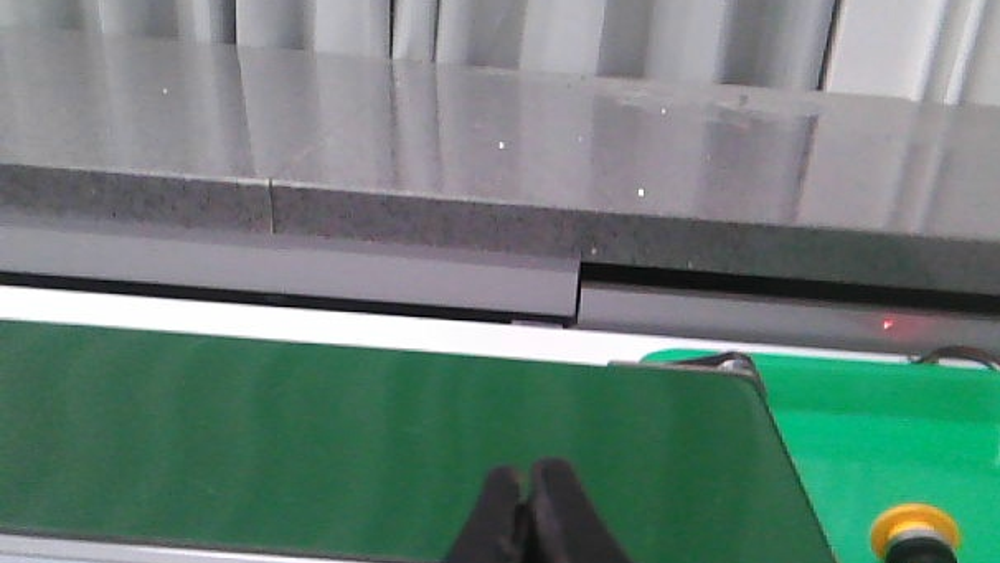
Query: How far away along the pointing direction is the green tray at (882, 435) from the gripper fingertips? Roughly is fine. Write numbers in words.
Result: Three hundred thirty-four millimetres.
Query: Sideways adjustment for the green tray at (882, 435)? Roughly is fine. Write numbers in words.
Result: Right two hundred sixteen millimetres.
